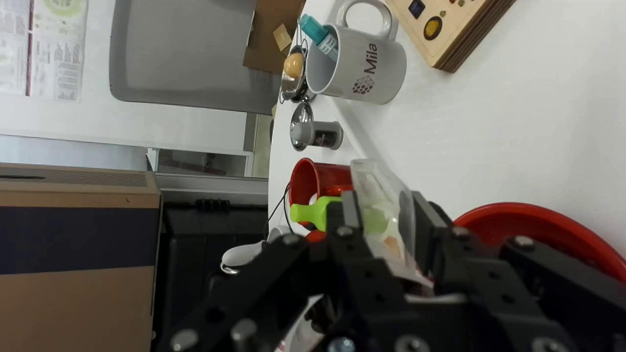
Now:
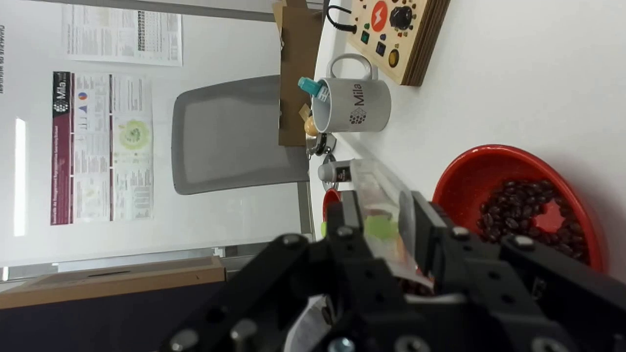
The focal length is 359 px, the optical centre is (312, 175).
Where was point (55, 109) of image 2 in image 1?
out of view
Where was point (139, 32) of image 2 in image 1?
out of view
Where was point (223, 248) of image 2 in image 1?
[157, 150]
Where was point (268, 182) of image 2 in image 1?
[225, 107]
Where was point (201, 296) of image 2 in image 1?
[129, 222]
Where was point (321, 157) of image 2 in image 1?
[295, 104]
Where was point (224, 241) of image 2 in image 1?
[160, 143]
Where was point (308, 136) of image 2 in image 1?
[285, 75]
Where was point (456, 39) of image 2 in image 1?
[525, 34]
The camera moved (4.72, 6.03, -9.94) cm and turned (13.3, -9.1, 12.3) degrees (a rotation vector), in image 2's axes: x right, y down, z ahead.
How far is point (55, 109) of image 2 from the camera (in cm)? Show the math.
Same point in image 1: out of view, so can't triangulate
Depth by eye ~ 212.8 cm
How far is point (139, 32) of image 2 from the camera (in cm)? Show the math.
Same point in image 1: out of view, so can't triangulate
Depth by eye ~ 234.5 cm
